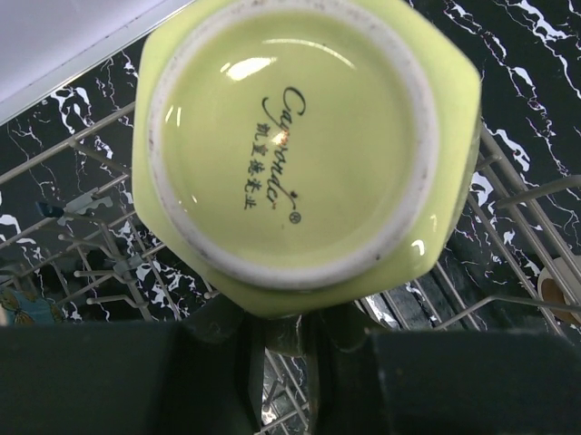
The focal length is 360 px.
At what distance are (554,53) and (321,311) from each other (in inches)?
17.62

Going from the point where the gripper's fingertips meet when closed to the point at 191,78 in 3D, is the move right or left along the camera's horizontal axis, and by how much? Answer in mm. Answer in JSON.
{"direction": "left", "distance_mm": 19}

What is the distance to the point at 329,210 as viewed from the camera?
0.073 m

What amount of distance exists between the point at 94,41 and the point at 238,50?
17.79 inches

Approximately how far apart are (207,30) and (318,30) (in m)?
0.022

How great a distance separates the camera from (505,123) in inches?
14.68

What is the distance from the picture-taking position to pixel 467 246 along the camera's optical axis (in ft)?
1.185

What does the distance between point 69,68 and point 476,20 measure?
1.552 ft

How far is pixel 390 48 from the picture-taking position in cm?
6.4

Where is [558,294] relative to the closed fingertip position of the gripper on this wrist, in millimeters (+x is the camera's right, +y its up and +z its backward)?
(252, -49, -178)

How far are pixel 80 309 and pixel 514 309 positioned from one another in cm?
45.5

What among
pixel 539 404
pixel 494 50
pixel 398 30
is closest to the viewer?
pixel 539 404

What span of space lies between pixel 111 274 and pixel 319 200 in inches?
14.83

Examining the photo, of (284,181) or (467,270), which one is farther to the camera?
(467,270)

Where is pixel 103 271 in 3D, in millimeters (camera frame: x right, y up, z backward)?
(-206, -55, -385)

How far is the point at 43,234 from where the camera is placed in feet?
1.299

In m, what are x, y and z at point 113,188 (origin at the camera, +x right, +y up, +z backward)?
(-0.200, 0.037, -0.395)

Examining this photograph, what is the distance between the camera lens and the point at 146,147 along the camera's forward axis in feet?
0.247

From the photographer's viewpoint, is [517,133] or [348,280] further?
[517,133]

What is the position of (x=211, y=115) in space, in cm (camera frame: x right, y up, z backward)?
(-1.7, 2.2, -7.4)

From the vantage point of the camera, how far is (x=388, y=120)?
0.068 m

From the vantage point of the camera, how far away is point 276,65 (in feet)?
0.232

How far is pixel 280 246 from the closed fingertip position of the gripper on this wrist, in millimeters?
77

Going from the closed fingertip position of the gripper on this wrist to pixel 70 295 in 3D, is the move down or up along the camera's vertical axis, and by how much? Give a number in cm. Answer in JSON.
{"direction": "down", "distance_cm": 6.3}

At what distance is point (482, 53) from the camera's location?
0.383m

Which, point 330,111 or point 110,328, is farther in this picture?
point 330,111

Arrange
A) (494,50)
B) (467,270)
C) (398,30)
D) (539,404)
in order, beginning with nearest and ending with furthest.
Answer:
(539,404) < (398,30) < (467,270) < (494,50)
